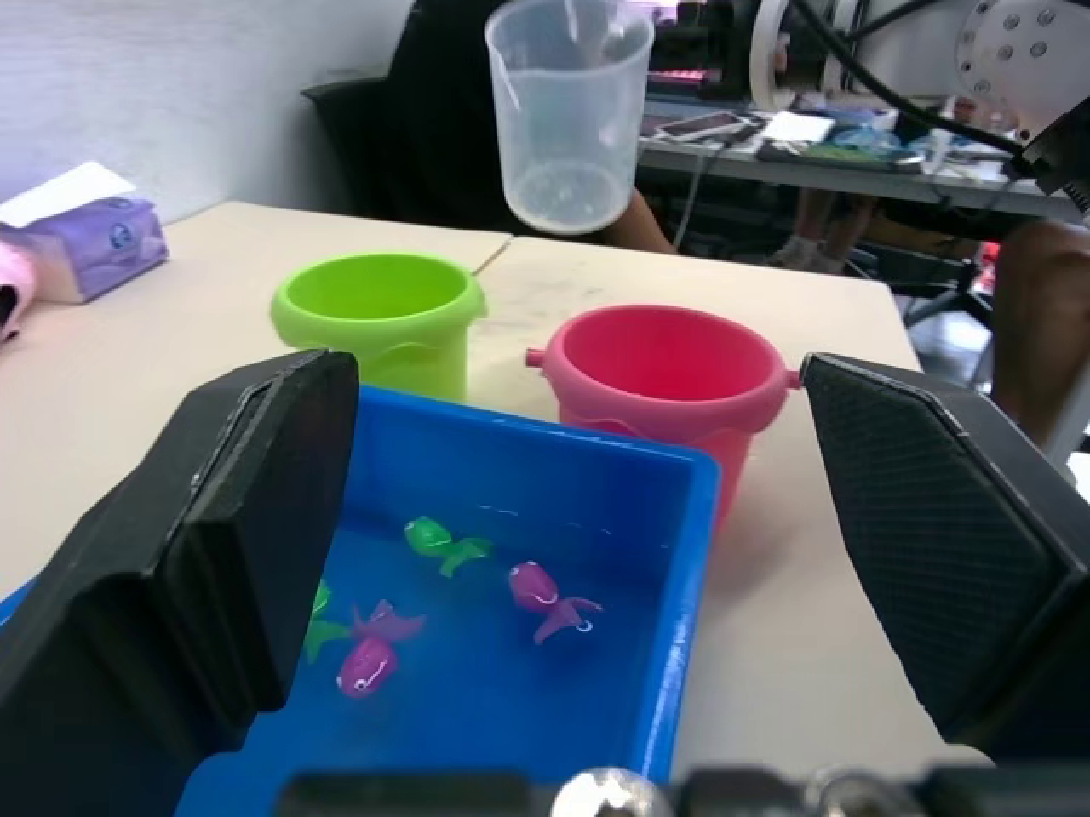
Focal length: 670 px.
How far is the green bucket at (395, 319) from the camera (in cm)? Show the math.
Actual size ≈ 10.5 cm
Edges: (276, 293), (466, 335)
Apparent size = √((466 - 276)² + (335 - 293)²) = 195 px
Depth = focal length × actual size / apparent size = 670 × 10.5 / 195 = 36.1 cm
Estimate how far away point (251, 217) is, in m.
0.808
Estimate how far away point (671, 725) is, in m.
0.177
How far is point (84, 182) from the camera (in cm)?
62.1
